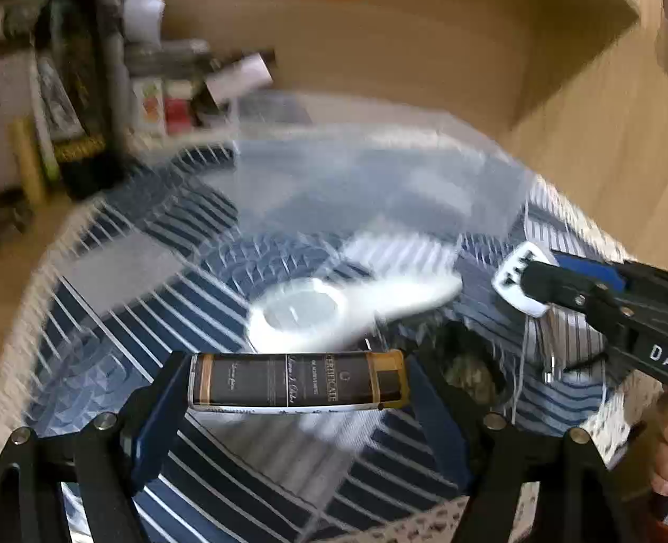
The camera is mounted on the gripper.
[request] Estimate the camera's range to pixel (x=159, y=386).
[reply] 8.3 centimeters
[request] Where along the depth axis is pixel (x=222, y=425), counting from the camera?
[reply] 12.7 centimeters
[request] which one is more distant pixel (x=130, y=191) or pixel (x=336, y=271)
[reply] pixel (x=130, y=191)
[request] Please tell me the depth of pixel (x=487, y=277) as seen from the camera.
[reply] 24.4 centimeters
